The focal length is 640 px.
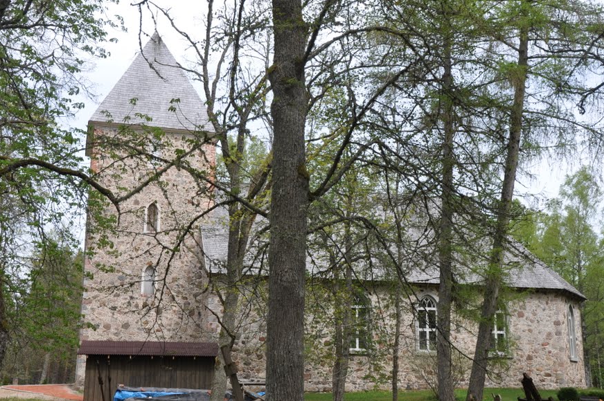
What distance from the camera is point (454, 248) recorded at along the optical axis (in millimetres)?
10158

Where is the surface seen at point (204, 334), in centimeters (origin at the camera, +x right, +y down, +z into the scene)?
(-327, 452, 2156)

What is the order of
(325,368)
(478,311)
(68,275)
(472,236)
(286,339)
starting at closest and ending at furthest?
(286,339)
(472,236)
(68,275)
(478,311)
(325,368)

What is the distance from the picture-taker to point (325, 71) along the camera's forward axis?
891 cm

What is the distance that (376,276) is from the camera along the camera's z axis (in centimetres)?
996

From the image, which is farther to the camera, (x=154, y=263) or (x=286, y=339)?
(x=154, y=263)

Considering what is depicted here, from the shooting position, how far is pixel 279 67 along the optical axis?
7.94 m

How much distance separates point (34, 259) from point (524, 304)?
18735mm

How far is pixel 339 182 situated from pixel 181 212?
6.87 m

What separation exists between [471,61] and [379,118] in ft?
4.64

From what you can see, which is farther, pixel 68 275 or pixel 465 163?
pixel 68 275

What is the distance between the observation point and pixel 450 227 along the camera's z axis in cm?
852

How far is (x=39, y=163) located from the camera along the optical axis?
8.40 metres

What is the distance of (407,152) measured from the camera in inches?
327

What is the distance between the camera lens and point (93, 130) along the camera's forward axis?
11783mm

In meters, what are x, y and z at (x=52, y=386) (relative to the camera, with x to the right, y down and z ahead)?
(-10.03, 7.51, 25.92)

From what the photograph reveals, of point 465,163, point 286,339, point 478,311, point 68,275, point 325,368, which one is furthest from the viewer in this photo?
point 325,368

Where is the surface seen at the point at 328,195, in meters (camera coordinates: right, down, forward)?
(0.51, -0.09, 12.24)

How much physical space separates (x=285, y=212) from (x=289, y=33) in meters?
2.29

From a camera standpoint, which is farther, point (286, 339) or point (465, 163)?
point (465, 163)

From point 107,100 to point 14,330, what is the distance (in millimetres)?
16240

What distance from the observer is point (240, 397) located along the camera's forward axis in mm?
8428

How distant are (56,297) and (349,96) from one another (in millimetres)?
6508
